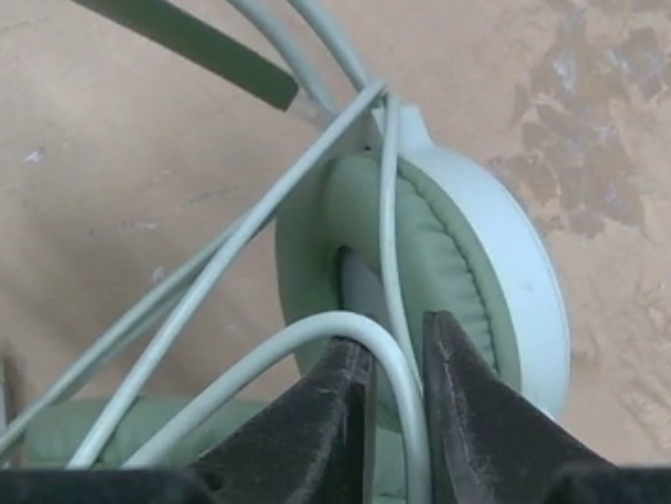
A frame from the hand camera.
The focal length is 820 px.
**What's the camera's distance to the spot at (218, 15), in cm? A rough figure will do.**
39

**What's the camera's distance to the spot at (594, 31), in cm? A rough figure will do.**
44

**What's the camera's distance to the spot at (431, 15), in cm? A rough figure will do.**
42

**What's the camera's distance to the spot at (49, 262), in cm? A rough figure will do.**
35

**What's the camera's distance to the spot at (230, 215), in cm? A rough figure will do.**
37

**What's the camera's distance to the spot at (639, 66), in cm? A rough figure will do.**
44

